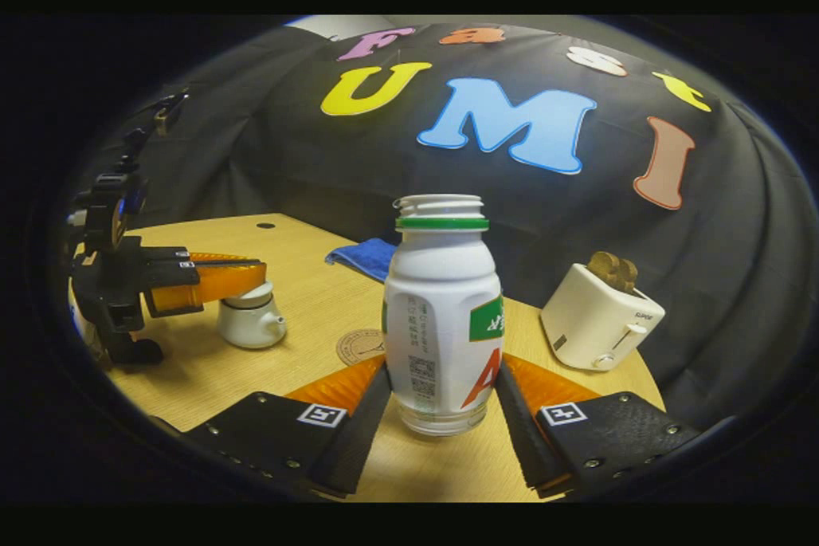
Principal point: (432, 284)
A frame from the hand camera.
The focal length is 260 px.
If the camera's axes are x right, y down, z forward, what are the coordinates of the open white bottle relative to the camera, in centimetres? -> [0.4, 1.3, 10.0]
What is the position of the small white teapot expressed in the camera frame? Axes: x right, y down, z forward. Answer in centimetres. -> [-16.3, 4.0, 19.1]
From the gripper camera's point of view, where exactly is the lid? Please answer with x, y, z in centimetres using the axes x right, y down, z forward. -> [-15.3, 0.7, 19.1]
